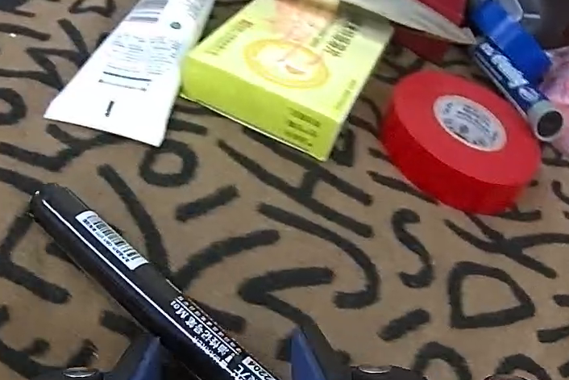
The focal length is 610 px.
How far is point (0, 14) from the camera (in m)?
0.27
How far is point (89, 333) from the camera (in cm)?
17.0
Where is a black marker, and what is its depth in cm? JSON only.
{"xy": [95, 246], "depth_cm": 18.0}
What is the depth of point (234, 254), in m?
0.20
